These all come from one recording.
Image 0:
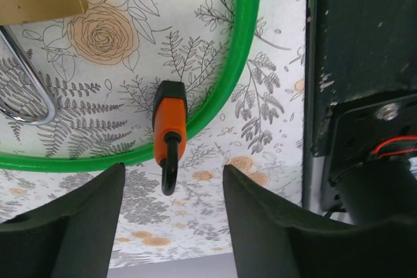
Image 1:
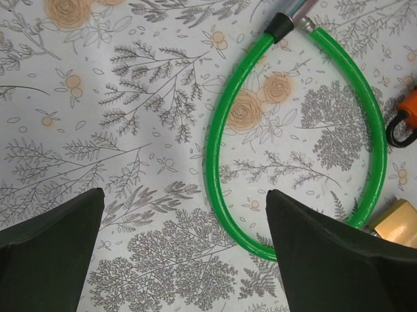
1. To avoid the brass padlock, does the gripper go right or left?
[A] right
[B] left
[B] left
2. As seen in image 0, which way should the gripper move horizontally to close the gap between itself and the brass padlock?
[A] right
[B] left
[B] left
